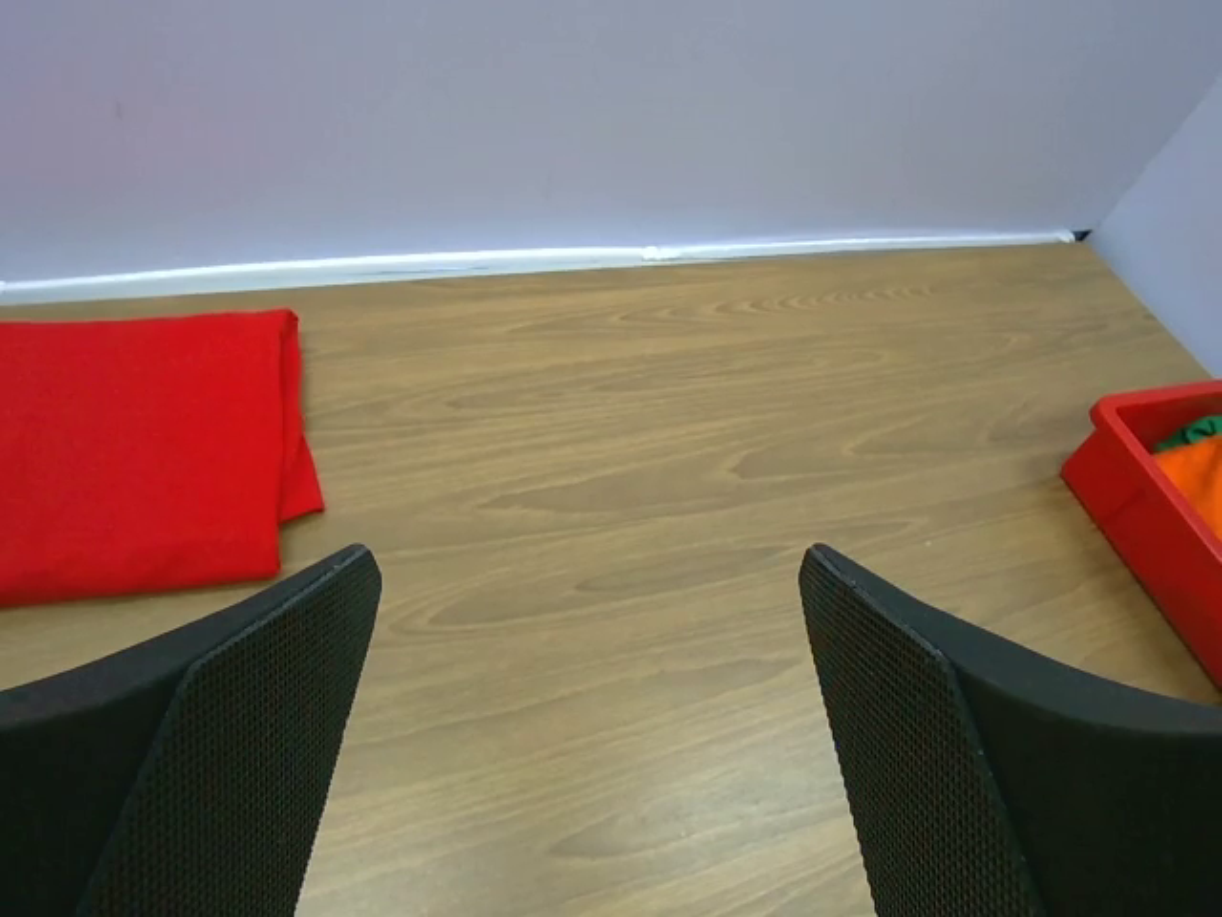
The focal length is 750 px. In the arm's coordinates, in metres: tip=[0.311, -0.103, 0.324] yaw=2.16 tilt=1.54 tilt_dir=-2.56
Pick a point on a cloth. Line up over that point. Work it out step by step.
Cloth: pixel (155, 453)
Going straight down, the gripper lands at: (506, 865)
Error right in the picture ≈ -0.238 m
Error up in the picture ≈ 0.217 m
Picture right, in the arm's axes = (cos(yaw), sin(yaw)) = (cos(2.16), sin(2.16)) = (-0.556, 0.831)
Picture up, in the arm's axes = (-sin(yaw), cos(yaw)) = (-0.831, -0.556)
Move = error right * picture right + error up * picture up = -0.238 * (-0.556, 0.831) + 0.217 * (-0.831, -0.556) = (-0.048, -0.318) m
Target = tip + move = (0.311, -0.103) + (-0.048, -0.318) = (0.263, -0.421) m
Length of the move = sqrt((-0.048)^2 + (-0.318)^2) = 0.322 m
Already lined up (within 0.02 m)? 0.322 >= 0.02, so no
